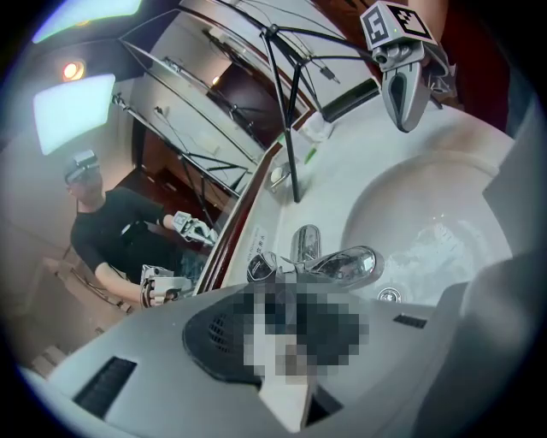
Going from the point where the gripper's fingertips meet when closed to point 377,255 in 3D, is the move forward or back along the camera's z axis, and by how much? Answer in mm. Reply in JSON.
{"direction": "back", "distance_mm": 31}

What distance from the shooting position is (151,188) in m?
1.272

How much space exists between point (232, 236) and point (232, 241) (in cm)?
1.0

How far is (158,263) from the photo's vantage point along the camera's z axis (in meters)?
0.548

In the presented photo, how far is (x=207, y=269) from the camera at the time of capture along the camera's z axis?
0.190m

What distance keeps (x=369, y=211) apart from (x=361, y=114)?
0.504m

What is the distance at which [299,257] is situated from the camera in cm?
24.4

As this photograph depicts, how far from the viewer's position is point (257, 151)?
753 mm

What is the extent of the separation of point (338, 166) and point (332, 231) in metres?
0.214

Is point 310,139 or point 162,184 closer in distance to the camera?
point 310,139

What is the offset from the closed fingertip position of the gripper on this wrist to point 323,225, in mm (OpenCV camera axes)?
(101, -38, 143)

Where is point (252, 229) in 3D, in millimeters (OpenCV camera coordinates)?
(-40, 26, 285)

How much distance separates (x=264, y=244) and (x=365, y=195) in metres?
0.245

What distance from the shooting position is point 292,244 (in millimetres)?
279

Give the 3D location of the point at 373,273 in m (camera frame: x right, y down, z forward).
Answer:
(0.076, 0.041, 0.077)

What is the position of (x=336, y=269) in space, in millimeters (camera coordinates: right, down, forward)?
(66, 51, 116)

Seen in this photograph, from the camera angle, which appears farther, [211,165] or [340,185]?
[211,165]

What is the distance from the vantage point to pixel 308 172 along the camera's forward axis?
0.426 metres

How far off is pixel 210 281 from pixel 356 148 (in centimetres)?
48.2

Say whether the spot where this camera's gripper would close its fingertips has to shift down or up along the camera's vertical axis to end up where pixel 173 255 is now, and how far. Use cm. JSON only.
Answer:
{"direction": "down", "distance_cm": 17.0}

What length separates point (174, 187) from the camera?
1533mm

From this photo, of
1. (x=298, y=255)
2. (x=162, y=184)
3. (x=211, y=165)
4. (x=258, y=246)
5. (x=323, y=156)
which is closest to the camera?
(x=298, y=255)

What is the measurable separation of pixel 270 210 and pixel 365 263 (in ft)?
0.946

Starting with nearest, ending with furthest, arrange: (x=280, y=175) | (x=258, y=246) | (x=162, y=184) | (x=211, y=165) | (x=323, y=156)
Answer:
(x=258, y=246)
(x=280, y=175)
(x=323, y=156)
(x=211, y=165)
(x=162, y=184)

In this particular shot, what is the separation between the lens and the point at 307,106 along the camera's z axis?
0.499 metres

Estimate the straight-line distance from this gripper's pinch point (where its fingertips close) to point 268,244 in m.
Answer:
0.197

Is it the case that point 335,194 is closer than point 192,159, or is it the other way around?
point 335,194
